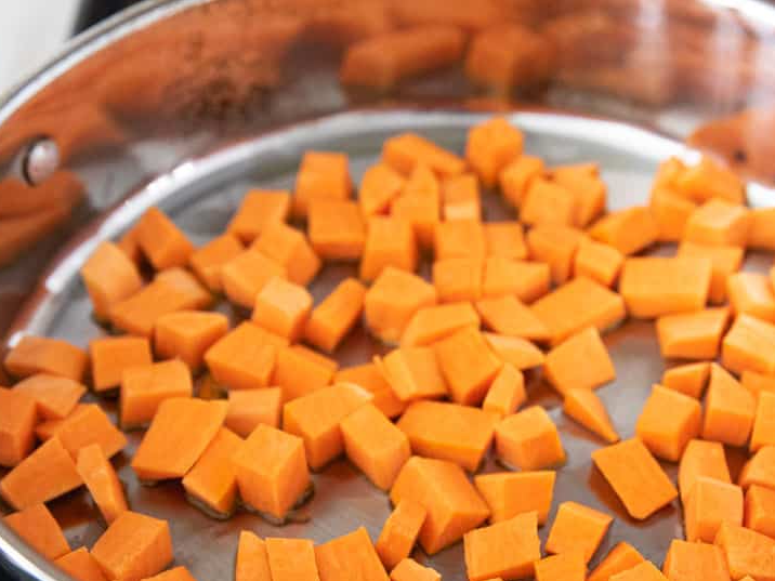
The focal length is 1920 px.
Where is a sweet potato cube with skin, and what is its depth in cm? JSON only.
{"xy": [448, 432], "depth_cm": 52.3}
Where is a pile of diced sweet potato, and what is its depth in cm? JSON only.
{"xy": [470, 404], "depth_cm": 54.1}
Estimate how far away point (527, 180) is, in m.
0.59
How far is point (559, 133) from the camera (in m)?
0.62
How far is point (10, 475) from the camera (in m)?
0.50
